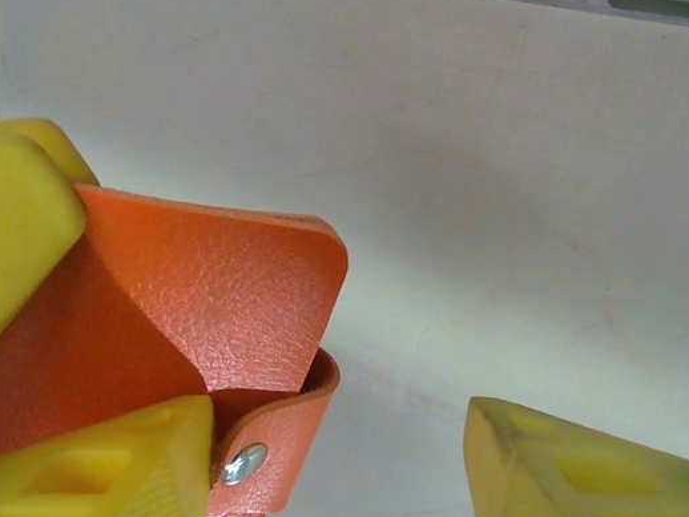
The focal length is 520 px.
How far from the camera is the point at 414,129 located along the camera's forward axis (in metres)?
0.20

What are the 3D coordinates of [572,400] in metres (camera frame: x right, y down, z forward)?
(0.080, 0.050, 0.187)

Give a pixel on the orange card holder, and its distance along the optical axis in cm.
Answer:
(205, 302), 7.8 cm

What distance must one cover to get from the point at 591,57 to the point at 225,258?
0.15 meters

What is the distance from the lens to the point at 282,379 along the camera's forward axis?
9.0 cm

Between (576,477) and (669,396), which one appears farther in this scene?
(669,396)

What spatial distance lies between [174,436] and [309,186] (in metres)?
0.17

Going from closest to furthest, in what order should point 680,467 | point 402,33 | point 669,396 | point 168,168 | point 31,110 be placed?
point 680,467, point 669,396, point 402,33, point 168,168, point 31,110

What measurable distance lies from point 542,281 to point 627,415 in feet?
0.17

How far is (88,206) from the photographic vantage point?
6.9 cm

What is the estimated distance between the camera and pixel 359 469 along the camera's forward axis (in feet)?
0.77

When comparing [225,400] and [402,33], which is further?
[402,33]

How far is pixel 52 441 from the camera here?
7.4cm

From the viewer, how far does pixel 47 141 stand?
0.233 feet

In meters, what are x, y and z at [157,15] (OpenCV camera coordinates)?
(-0.099, -0.129, 0.268)

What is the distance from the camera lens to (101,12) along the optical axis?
0.951 feet

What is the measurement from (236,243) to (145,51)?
0.25m

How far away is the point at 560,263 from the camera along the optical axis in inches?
7.25
